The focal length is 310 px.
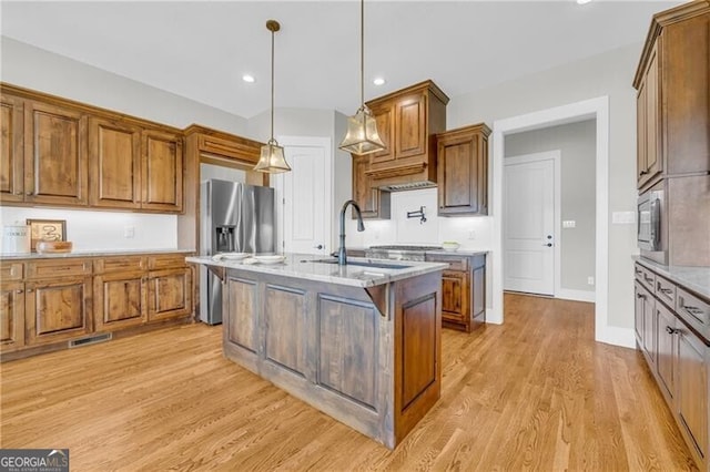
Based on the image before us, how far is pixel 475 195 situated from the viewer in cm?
375

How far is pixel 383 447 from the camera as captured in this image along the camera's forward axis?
1616 millimetres

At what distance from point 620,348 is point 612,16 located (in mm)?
2982

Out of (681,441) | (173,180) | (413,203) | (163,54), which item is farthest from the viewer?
(413,203)

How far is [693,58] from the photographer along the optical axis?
2.05 meters

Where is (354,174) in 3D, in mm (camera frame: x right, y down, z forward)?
(-9, -962, 4883)

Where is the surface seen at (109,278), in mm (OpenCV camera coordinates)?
(-2529, 440, 3217)

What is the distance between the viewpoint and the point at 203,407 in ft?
6.55

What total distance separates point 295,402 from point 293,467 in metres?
0.57

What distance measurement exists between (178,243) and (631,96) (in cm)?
539

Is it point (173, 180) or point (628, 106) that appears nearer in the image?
point (628, 106)

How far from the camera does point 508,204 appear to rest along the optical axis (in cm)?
561

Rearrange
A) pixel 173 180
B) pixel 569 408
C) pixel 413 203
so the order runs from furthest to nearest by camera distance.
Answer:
pixel 413 203, pixel 173 180, pixel 569 408

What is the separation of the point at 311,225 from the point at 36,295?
3.00 m

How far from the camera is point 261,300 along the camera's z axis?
90.6 inches

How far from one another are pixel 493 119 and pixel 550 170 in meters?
2.02

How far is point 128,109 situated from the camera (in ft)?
12.4

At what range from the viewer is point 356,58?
337cm

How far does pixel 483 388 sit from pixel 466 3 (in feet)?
9.89

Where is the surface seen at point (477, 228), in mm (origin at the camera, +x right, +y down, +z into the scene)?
(1575, -93, 4016)

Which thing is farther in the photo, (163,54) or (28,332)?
(163,54)

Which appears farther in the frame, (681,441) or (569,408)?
(569,408)

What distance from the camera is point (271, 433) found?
1730mm
